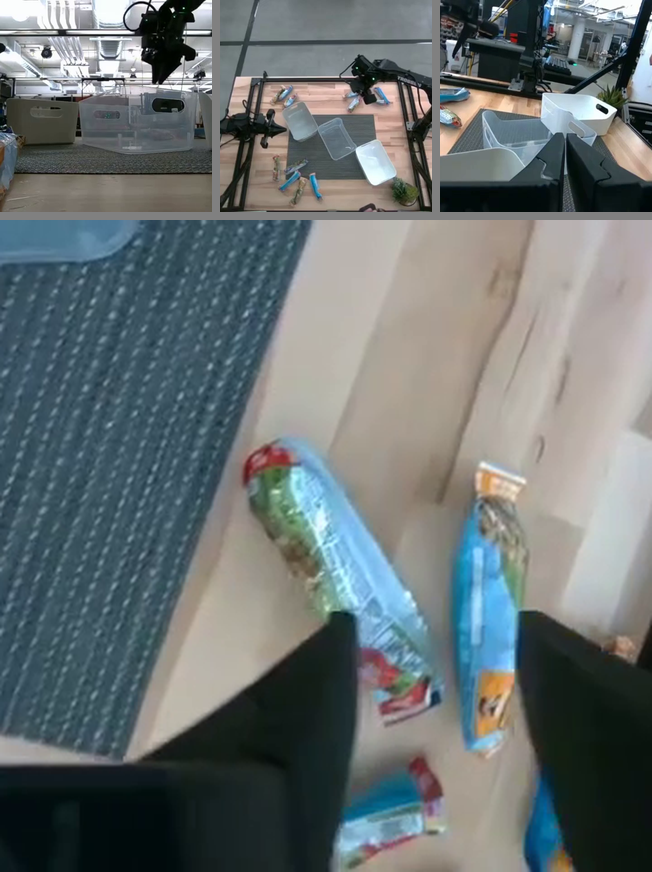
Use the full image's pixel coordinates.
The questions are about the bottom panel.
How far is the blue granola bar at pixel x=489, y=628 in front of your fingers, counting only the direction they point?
13.3 centimetres.

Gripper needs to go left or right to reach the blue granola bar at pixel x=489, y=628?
Right.

